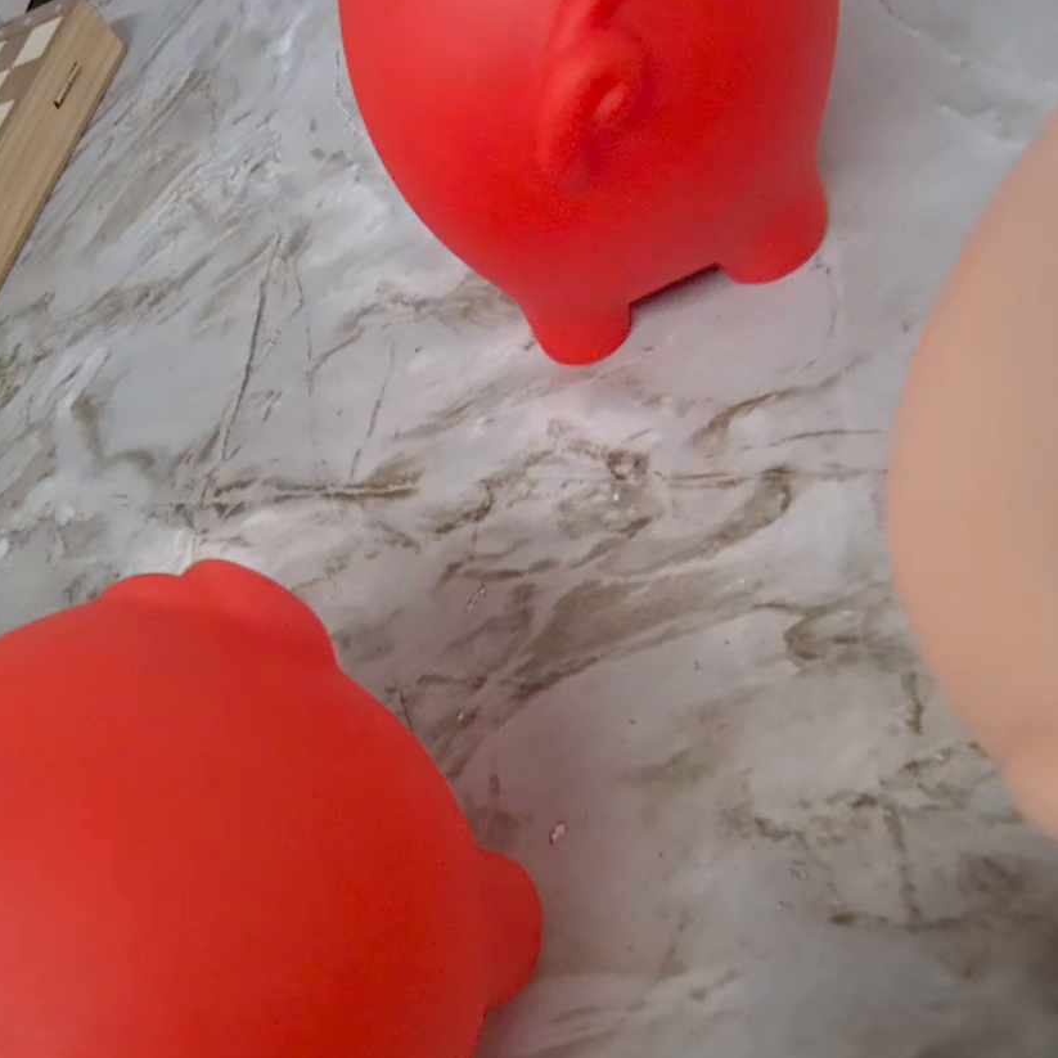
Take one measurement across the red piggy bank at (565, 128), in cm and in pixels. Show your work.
Physical span: about 9.0 cm
Edge pixels: (367, 128), (819, 128)
Apparent span = 819 - 367 = 452 px
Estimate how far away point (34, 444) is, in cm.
33.1
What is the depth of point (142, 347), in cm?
32.2
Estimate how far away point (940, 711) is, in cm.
15.0
